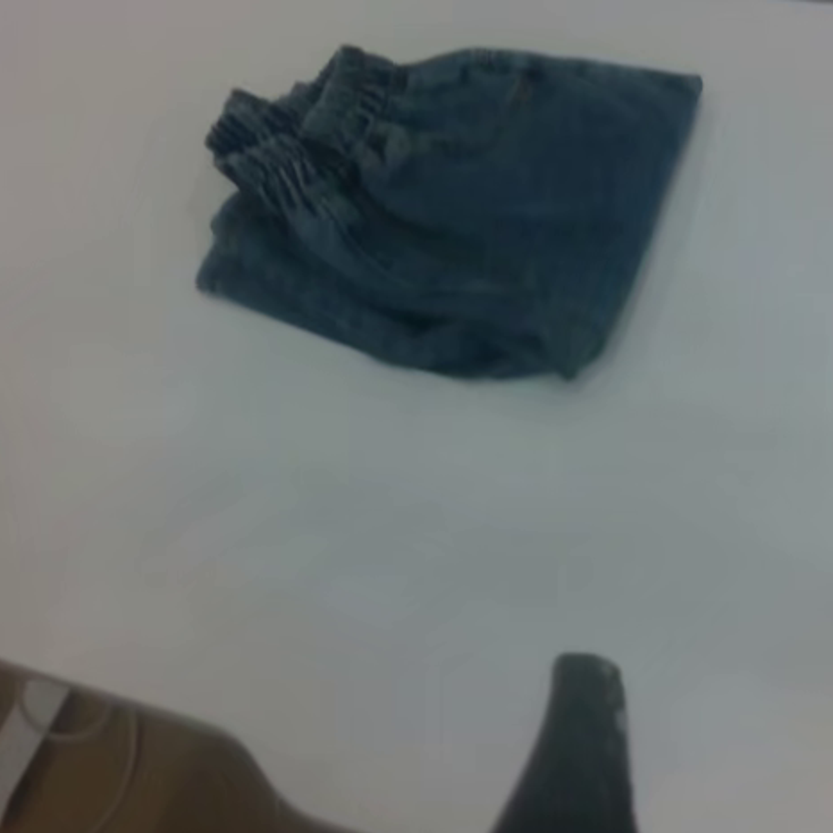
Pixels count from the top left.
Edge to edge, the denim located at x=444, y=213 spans 24.1 centimeters.
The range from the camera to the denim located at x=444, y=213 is 62.8 centimeters.
